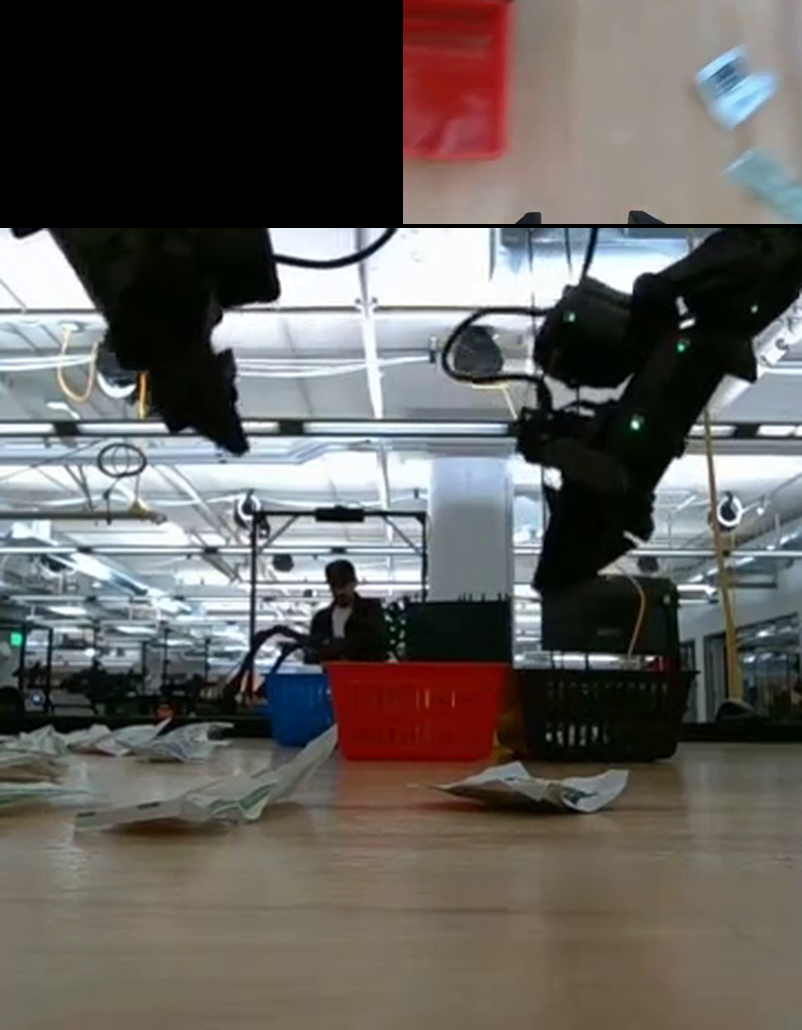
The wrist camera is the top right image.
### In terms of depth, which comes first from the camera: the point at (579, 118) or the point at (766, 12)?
The point at (579, 118)

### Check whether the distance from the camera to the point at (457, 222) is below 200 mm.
No

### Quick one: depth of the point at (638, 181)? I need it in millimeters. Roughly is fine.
About 303 mm

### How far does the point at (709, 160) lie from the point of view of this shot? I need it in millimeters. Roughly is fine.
About 323 mm

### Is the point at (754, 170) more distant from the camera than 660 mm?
No

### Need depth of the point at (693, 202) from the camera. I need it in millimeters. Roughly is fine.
About 307 mm

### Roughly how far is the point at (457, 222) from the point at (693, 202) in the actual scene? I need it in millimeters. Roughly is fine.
About 177 mm

